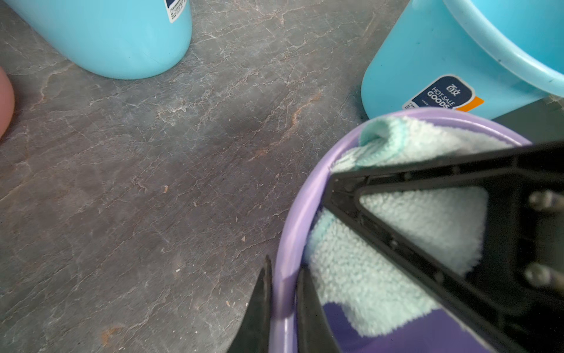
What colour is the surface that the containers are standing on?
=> The surface is dark grey with some brownish marks.
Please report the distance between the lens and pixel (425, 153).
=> Approximately 85 mm.
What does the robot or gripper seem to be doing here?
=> It seems to be moving a fluffy cloth into or out of a container.
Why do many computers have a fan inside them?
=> A fan moves air over the hot parts to keep them from overheating.
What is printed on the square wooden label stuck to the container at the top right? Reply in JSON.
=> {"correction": "The label is not wooden; it is a dark sticker with an orange part", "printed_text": "white lettering that includes the word GOODS"}
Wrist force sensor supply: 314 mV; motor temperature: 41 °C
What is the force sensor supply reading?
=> The force sensor supply reading is 314 mV.
